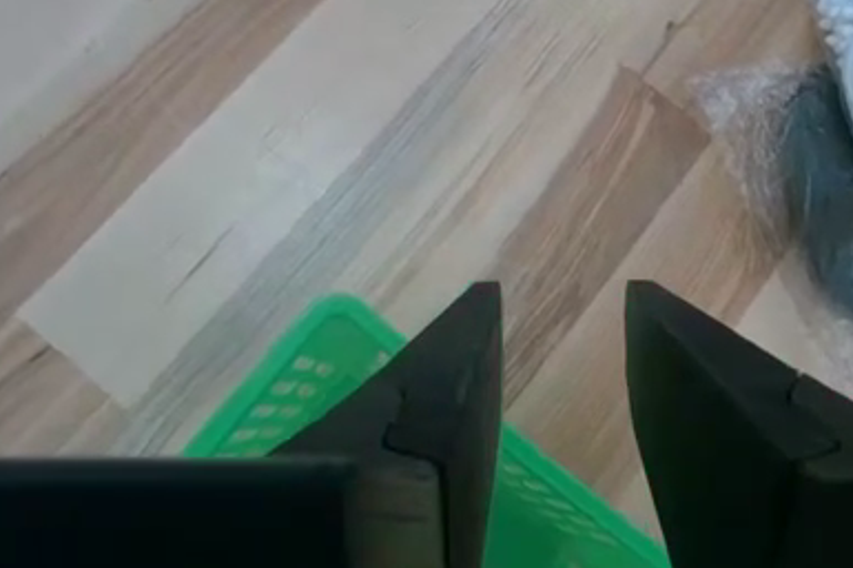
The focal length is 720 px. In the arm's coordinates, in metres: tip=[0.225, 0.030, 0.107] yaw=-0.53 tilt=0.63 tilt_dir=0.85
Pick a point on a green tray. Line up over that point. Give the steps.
Green tray: at (284, 391)
Where the gripper would land: (489, 352)
Offset right in the image ≈ -0.054 m
Offset up in the image ≈ -0.011 m
Image right, in the arm's axes = (cos(yaw), sin(yaw)) = (cos(-0.53), sin(-0.53)) = (0.863, -0.506)
Image up, in the arm's axes = (-sin(yaw), cos(yaw)) = (0.506, 0.863)
Move = offset right × image right + offset up × image up = -0.054 × (0.863, -0.506) + (-0.011) × (0.506, 0.863) = (-0.052, 0.018) m
Goal = tip + move = (0.225, 0.030) + (-0.052, 0.018) = (0.173, 0.048) m
Length of the move = √((-0.052)² + 0.018²) = 0.055 m
Already lined up (within 0.02 m)? 0.055 ≥ 0.02, so no
